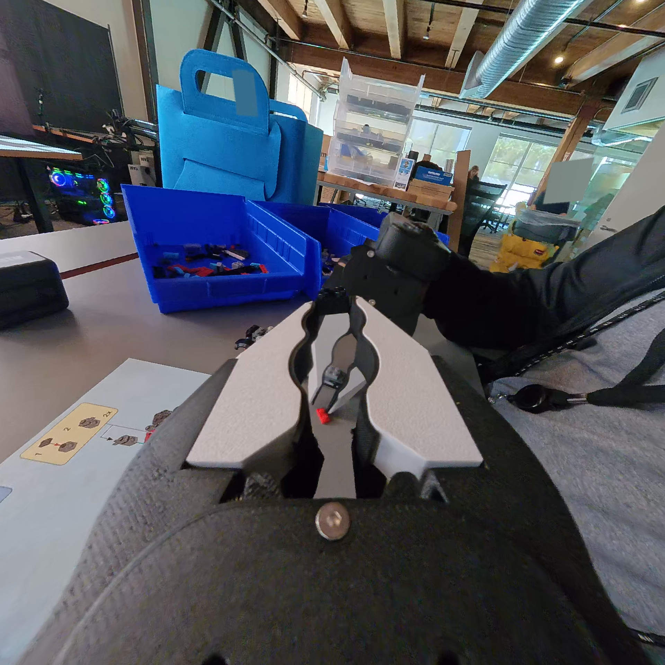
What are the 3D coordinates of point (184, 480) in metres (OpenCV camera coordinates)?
(-0.032, 0.032, 0.060)

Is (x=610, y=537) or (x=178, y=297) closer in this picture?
(x=610, y=537)

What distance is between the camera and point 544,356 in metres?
0.34

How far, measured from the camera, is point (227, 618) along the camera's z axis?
0.04m

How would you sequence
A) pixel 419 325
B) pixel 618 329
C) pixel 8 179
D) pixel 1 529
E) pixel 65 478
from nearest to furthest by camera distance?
pixel 1 529, pixel 65 478, pixel 618 329, pixel 419 325, pixel 8 179

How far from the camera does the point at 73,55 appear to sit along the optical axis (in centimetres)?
304.5

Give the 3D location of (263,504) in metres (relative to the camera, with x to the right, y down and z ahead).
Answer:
(-0.013, 0.032, 0.053)

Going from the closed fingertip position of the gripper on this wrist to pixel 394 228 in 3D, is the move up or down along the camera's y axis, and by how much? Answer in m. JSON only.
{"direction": "up", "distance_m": 0.044}

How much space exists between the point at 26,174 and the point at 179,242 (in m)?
2.14

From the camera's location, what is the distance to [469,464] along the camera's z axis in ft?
0.21

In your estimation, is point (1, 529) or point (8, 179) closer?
point (1, 529)

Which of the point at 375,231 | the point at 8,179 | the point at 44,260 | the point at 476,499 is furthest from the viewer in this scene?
the point at 8,179

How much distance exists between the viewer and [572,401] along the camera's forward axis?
10.16 inches

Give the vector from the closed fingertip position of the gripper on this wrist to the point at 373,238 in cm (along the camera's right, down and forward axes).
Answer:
(8.9, -18.6, 44.7)

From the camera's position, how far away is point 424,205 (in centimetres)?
152.1

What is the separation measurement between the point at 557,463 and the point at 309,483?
0.21 m

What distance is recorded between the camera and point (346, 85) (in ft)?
4.91

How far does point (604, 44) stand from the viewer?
430.2cm

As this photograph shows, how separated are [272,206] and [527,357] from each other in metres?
0.55

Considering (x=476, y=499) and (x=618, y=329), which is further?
(x=618, y=329)

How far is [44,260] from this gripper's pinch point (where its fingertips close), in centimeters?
34.5

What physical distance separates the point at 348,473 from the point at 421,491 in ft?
0.59

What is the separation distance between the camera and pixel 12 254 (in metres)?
0.30

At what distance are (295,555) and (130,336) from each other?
347mm

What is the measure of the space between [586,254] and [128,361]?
1.798 feet

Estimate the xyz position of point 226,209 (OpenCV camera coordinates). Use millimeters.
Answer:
(-219, -254, 576)

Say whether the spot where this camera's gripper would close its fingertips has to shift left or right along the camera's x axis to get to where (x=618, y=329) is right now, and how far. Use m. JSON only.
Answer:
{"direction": "right", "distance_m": 0.277}
